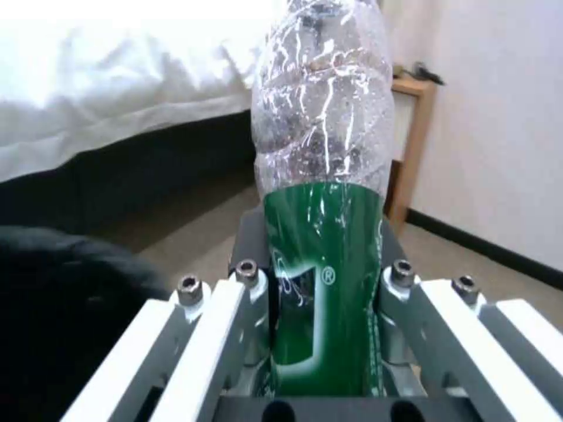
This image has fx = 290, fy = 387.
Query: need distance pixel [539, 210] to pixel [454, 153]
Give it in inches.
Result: 11.9
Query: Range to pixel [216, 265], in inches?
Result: 34.9
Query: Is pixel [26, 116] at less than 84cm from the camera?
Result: Yes
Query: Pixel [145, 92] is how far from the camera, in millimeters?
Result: 579
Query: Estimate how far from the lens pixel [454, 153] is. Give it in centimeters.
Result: 108.1
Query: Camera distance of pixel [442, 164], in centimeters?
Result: 111.2
